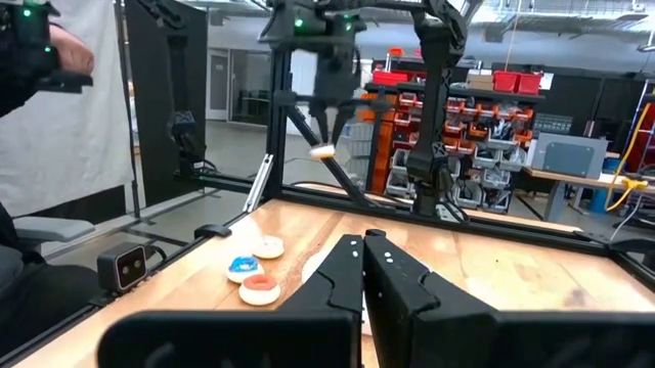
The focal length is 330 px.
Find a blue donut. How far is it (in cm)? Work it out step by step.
Location: (244, 264)
Edge pixels: (231, 264), (258, 264)
Apparent size = 258 - 231 = 27 px
True size ≈ 3.6 cm
Depth = focal length × true size / apparent size = 330 × 3.6 / 27 = 44.0 cm
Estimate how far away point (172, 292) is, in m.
0.409
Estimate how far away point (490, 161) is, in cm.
202.6
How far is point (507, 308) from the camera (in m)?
0.445
